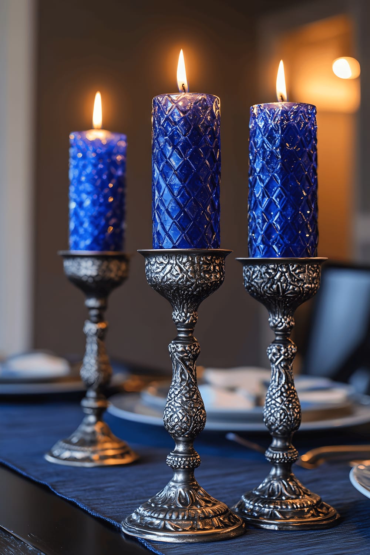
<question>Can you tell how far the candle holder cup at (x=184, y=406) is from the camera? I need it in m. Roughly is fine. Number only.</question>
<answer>0.81</answer>
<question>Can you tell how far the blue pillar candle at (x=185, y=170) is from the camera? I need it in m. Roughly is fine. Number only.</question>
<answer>0.80</answer>
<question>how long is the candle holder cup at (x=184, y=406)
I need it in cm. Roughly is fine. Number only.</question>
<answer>22</answer>
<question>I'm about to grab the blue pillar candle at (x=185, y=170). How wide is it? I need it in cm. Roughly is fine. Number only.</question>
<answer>5</answer>
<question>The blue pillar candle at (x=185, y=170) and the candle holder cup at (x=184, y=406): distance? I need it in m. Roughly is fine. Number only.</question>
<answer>0.18</answer>
